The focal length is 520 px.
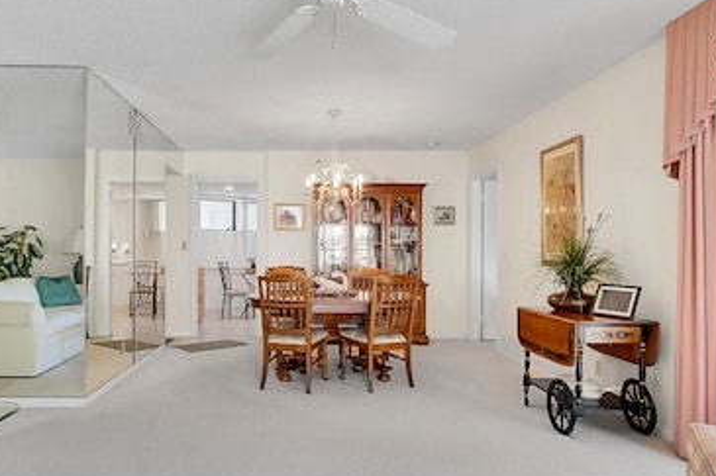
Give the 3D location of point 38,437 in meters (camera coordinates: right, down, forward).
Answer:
(-1.92, 1.20, 2.90)

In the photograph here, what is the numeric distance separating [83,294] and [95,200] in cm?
72

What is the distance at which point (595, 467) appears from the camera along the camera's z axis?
2828 millimetres

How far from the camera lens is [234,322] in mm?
7790

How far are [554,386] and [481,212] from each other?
3.60 meters

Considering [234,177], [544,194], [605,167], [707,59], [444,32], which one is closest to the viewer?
[444,32]

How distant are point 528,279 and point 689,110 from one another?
2.41 m

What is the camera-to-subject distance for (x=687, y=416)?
2937 millimetres

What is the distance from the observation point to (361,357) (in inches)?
200

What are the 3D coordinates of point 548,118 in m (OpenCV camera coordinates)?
(1.63, -1.04, 4.84)

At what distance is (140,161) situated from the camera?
482 cm

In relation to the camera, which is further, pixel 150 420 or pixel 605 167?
pixel 605 167

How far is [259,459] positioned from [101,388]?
1824 mm

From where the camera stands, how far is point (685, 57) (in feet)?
9.89

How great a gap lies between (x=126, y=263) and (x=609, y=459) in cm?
408

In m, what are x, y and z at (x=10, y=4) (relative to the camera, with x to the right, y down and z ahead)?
(-1.83, -1.22, 2.58)

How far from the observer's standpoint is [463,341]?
21.4 feet

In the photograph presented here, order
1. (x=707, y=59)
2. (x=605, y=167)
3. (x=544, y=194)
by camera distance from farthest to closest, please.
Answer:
1. (x=544, y=194)
2. (x=605, y=167)
3. (x=707, y=59)

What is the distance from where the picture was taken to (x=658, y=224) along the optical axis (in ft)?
11.2

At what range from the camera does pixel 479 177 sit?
662 cm

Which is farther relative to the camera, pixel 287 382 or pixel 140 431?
pixel 287 382

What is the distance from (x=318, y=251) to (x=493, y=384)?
2870 mm

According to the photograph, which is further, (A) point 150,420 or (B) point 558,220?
(B) point 558,220
